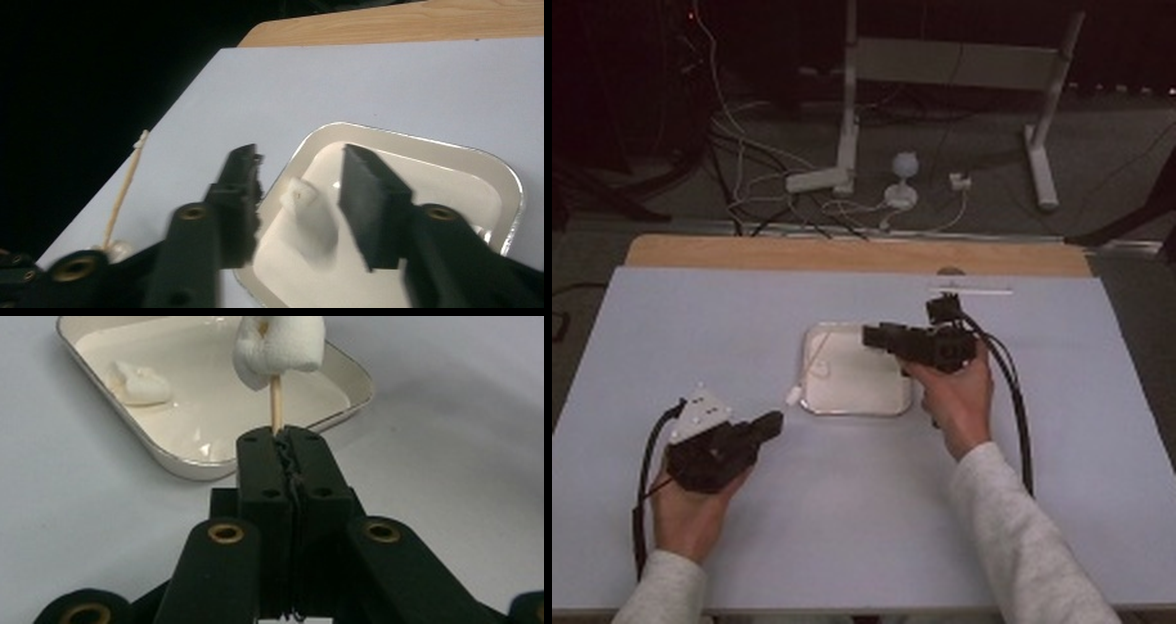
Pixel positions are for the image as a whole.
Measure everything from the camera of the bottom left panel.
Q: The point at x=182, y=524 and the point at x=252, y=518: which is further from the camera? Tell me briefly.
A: The point at x=182, y=524, by depth.
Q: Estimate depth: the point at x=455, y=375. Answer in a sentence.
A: I'd say 0.337 meters.
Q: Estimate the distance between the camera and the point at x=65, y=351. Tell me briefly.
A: Roughly 0.242 meters.
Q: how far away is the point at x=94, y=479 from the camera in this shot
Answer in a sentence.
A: I'd say 0.187 meters.
